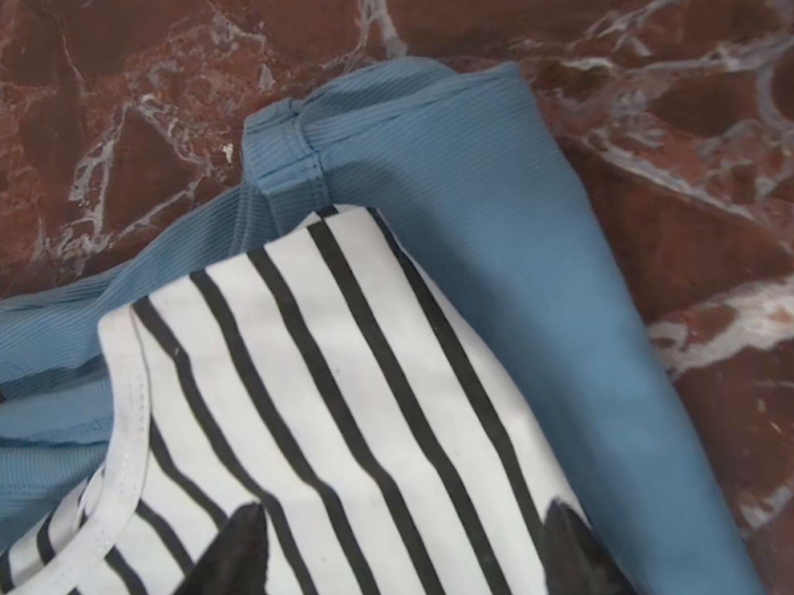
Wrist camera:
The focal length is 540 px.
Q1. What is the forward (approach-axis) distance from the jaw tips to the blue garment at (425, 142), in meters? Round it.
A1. 0.09 meters

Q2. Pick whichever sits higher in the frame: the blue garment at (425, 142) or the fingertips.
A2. the blue garment at (425, 142)

